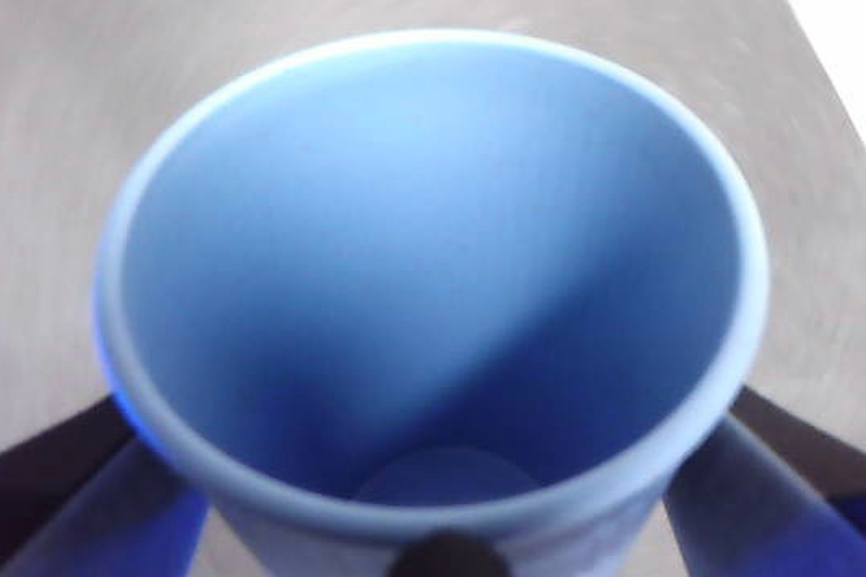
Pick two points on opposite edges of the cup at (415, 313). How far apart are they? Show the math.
Physical size ~ 6.8 cm
Edge pixels: (98, 313), (764, 313)
Size in pixels = 764 - 98 = 666 px
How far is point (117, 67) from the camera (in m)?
0.264
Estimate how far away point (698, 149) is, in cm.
9.0
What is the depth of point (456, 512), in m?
0.063
